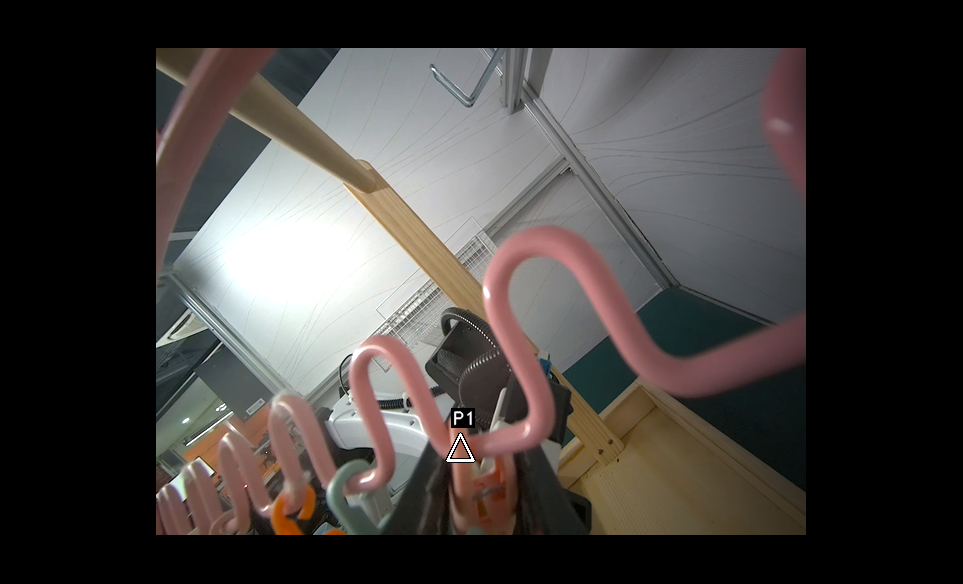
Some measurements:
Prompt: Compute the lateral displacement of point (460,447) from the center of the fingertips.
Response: 0.5cm left.

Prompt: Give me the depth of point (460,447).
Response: About 7.0cm.

